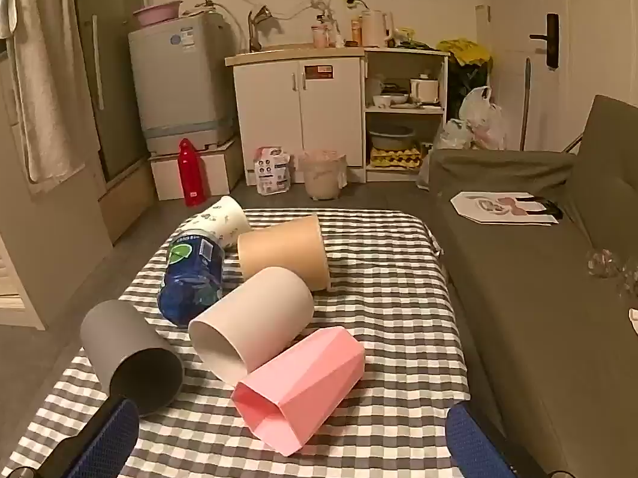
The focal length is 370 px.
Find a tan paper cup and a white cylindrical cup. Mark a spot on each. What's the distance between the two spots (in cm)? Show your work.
Tan paper cup: pixel (284, 250), depth ≈ 37.0 cm
White cylindrical cup: pixel (250, 320), depth ≈ 29.4 cm
Difference across the image ≈ 6.9 cm
Depth difference = 37.0 − 29.4 = 7.6 cm
Distance = √(difference across the image² + depth difference²) = √(6.9² + 7.6²) = 10.3 cm
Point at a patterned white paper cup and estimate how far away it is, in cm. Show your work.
Position in the image: (225, 216)
Opposite edges: (202, 212), (225, 248)
Size in the image = √((225 − 202)² + (248 − 212)²) = 43 px
Physical size ≈ 5.8 cm
Depth = focal length × physical size ÷ size in the image = 370 × 5.8 ÷ 43 = 49.9 cm
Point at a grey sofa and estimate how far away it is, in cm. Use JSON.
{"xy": [593, 309], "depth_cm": 62.3}
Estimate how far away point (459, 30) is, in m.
1.742
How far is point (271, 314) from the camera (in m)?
0.306
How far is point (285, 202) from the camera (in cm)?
191.3
